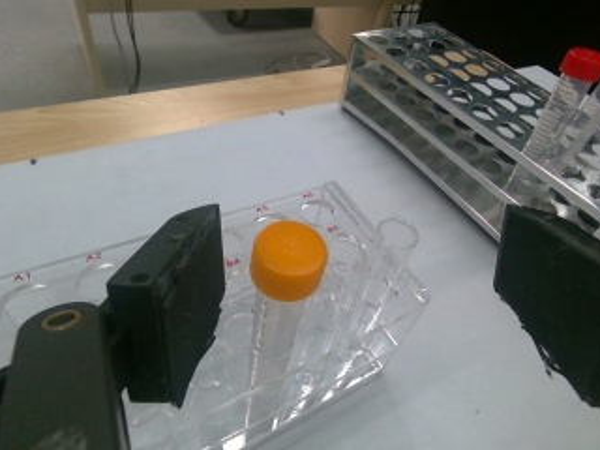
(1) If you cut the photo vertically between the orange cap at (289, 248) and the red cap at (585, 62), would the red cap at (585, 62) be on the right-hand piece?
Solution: yes
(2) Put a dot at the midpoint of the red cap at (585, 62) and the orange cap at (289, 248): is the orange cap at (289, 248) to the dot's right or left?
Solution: left
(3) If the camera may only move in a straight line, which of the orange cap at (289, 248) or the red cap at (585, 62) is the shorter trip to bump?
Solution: the orange cap
